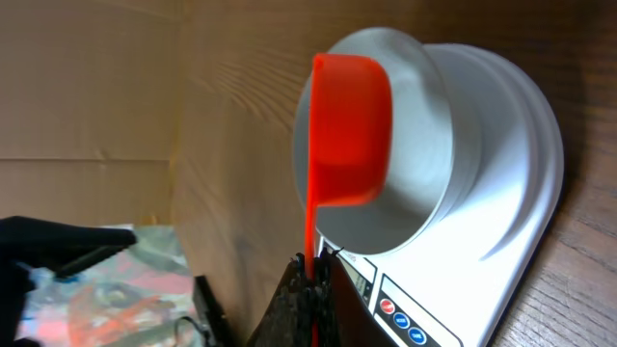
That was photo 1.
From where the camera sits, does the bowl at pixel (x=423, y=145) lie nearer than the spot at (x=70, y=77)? Yes.
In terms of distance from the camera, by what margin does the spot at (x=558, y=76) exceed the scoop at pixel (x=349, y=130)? 6.3cm.
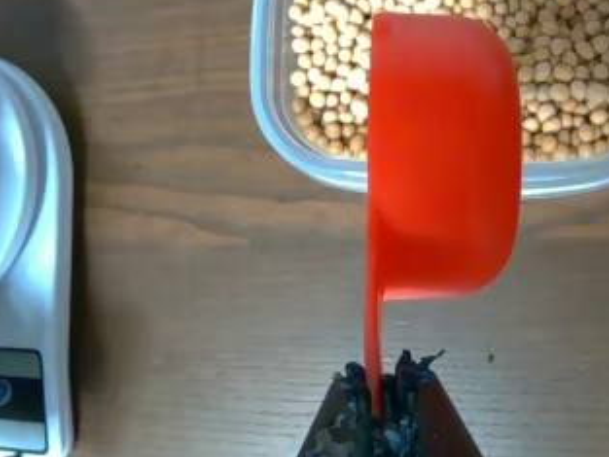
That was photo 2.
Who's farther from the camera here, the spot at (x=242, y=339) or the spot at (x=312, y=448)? The spot at (x=242, y=339).
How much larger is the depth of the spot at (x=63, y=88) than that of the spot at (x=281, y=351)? 5.2cm.
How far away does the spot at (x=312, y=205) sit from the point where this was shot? 31.1cm.
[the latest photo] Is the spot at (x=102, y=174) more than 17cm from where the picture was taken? Yes.
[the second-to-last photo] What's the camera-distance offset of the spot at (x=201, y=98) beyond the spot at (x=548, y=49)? 52.3cm.
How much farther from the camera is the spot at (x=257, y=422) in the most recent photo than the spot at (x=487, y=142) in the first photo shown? 16.5cm.
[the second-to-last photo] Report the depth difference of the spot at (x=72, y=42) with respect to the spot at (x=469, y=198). 54.1cm.
